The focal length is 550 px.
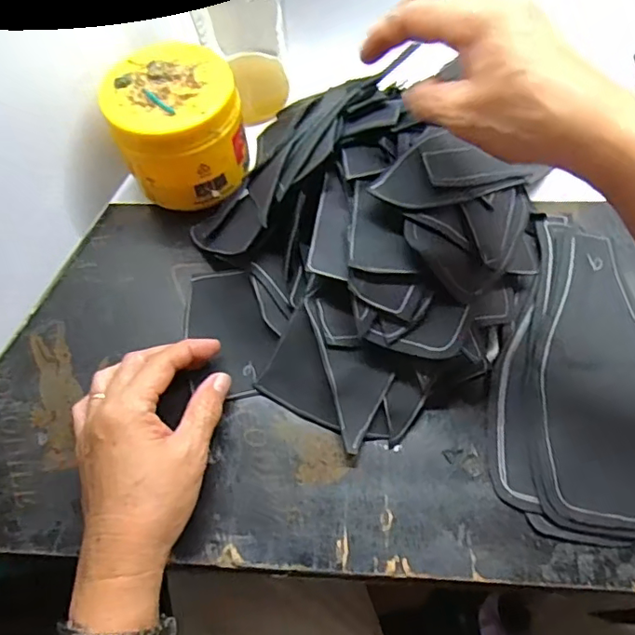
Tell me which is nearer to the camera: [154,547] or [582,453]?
[154,547]

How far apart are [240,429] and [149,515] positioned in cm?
8.6

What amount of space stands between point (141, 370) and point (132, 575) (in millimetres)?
115

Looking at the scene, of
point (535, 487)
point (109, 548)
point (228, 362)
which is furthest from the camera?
point (228, 362)

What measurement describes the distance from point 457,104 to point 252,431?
0.231 m

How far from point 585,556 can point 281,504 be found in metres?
0.181

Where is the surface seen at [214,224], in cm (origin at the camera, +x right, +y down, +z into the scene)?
(-7.7, -6.9, 41.6)

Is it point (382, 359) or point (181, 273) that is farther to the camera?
point (181, 273)

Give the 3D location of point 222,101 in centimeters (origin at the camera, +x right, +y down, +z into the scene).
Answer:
(-6.5, -14.8, 38.0)

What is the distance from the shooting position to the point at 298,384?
371mm

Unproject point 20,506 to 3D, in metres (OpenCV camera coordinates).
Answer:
(-0.186, 0.119, 0.347)

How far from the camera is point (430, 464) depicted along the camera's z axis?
1.156 ft

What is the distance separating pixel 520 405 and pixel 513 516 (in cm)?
6.8

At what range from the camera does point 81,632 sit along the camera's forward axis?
0.904 feet

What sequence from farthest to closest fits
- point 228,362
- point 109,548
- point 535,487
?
point 228,362 → point 535,487 → point 109,548

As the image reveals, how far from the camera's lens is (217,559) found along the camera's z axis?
1.076ft

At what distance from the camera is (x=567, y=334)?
0.373 metres

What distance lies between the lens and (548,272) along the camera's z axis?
39.5 centimetres

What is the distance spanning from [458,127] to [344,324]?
0.455ft

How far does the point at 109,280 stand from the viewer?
41.8 cm

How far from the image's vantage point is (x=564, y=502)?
32.8cm

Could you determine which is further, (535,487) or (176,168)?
(176,168)

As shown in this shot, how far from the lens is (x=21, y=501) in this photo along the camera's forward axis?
34.9cm
